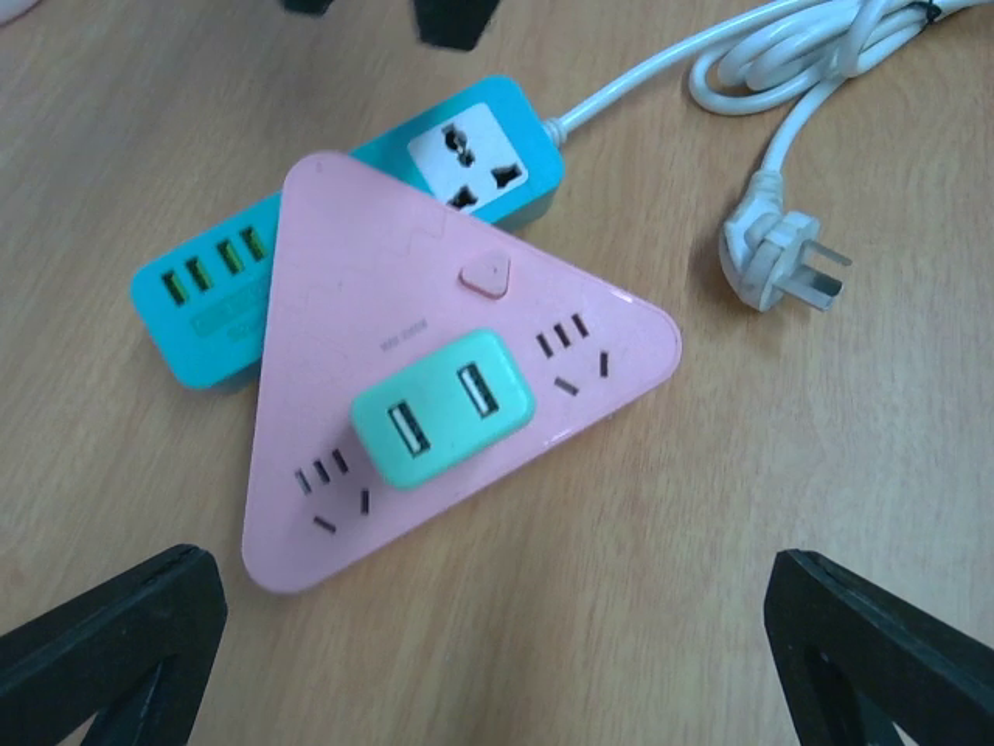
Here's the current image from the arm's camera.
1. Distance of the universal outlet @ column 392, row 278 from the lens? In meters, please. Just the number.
0.186
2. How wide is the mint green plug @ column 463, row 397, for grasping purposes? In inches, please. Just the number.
1.0
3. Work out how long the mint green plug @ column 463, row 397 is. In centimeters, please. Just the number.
3.9
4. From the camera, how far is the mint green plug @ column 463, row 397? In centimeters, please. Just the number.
13.9
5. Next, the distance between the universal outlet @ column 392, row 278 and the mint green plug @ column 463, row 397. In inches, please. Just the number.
2.4
